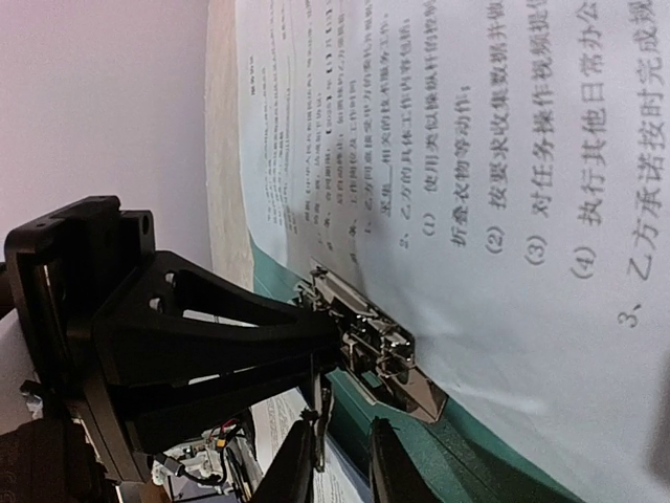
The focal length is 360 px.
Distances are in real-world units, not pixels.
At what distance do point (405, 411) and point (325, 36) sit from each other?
0.125 m

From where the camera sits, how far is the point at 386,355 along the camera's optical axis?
0.093 m

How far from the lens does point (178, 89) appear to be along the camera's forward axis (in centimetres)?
51.5

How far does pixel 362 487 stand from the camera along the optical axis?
0.119 metres

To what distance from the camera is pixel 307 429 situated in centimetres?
8.3

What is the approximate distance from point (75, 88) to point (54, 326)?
0.576 meters

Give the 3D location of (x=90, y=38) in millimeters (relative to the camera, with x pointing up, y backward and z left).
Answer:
(352, -413, 418)

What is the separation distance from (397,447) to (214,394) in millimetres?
60

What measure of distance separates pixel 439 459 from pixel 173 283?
0.360 ft

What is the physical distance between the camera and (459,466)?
3.17 inches

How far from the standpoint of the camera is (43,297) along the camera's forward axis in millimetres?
74

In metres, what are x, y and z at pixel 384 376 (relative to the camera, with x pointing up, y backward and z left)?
(-0.036, -0.096, -0.012)

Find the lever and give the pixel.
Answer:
[316, 414]

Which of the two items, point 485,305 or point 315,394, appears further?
point 315,394

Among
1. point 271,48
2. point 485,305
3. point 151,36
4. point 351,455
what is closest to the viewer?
point 485,305

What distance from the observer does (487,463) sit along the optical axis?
7.1 centimetres

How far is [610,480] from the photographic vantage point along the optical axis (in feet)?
0.143

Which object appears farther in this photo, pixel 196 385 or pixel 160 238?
pixel 160 238
